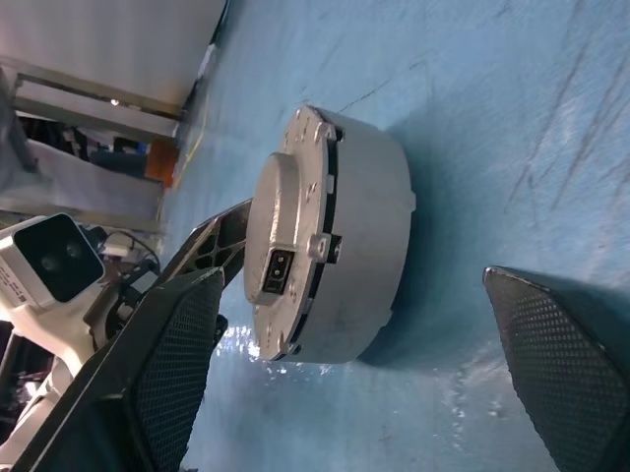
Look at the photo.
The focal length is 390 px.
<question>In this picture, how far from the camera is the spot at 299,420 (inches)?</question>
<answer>7.3 in</answer>
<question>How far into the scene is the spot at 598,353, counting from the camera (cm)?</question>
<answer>6.3 cm</answer>
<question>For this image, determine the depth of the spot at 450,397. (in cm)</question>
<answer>10.9 cm</answer>
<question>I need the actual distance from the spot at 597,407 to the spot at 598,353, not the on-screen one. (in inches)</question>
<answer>0.4 in</answer>
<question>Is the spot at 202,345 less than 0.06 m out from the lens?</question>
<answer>no</answer>
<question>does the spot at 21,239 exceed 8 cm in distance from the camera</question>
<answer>yes</answer>
